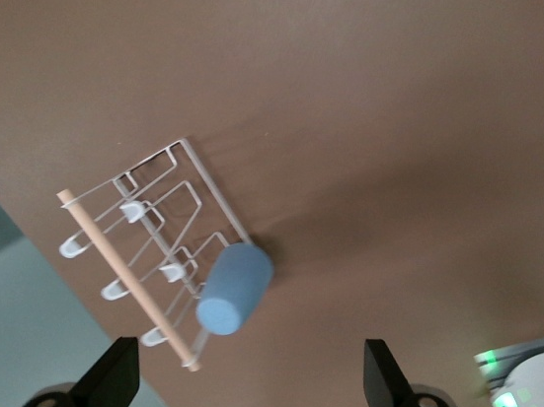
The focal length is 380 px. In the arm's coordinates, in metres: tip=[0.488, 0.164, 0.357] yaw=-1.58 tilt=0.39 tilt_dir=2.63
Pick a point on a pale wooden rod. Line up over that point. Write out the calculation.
Pale wooden rod: at (127, 276)
Where the gripper would land: (323, 132)
Gap right in the image ≈ -0.196 m
Gap up in the image ≈ -0.121 m
Image right, in the arm's axes = (cos(yaw), sin(yaw)) = (cos(-1.58), sin(-1.58)) = (-0.009, -1.000)
Image up, in the arm's axes = (-sin(yaw), cos(yaw)) = (1.000, -0.009)
Move = gap right * image right + gap up * image up = -0.196 * (-0.009, -1.000) + (-0.121) * (1.000, -0.009) = (-0.119, 0.197) m
New position = tip + move = (0.488, 0.164) + (-0.119, 0.197) = (0.369, 0.361) m
Length of the move = sqrt((-0.119)^2 + 0.197^2) = 0.230 m
Lined up before the move (within 0.02 m)? 0.230 >= 0.02, so no
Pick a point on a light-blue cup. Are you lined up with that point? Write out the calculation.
Light-blue cup: at (235, 289)
Where the gripper would land: (323, 132)
Gap right in the image ≈ -0.089 m
Gap up in the image ≈ -0.157 m
Image right, in the arm's axes = (cos(yaw), sin(yaw)) = (cos(-1.58), sin(-1.58)) = (-0.009, -1.000)
Image up, in the arm's axes = (-sin(yaw), cos(yaw)) = (1.000, -0.009)
Move = gap right * image right + gap up * image up = -0.089 * (-0.009, -1.000) + (-0.157) * (1.000, -0.009) = (-0.156, 0.090) m
New position = tip + move = (0.488, 0.164) + (-0.156, 0.090) = (0.332, 0.254) m
Length of the move = sqrt((-0.156)^2 + 0.090^2) = 0.180 m
Lined up (within 0.02 m)? 0.180 >= 0.02, so no
